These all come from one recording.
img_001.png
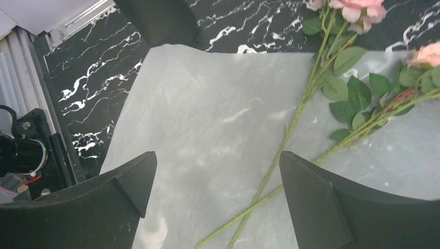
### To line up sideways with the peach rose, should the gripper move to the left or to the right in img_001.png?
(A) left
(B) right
B

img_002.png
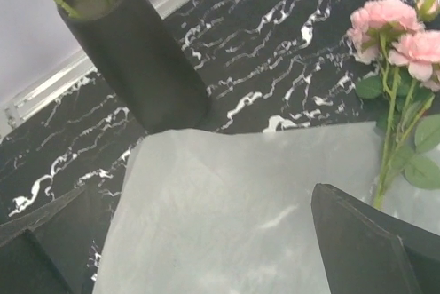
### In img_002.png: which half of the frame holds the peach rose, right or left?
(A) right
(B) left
A

